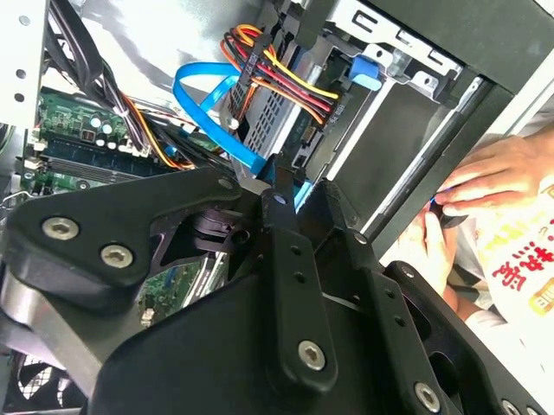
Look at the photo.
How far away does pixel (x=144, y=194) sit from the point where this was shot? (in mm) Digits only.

87

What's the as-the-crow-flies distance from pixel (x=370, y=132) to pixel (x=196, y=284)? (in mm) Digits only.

220

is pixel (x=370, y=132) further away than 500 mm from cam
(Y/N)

N.

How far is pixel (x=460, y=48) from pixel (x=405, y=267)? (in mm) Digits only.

113

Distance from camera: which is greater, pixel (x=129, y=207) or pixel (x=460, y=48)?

pixel (x=460, y=48)

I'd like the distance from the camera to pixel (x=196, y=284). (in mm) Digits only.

345

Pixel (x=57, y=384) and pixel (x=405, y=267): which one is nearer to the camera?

pixel (x=405, y=267)

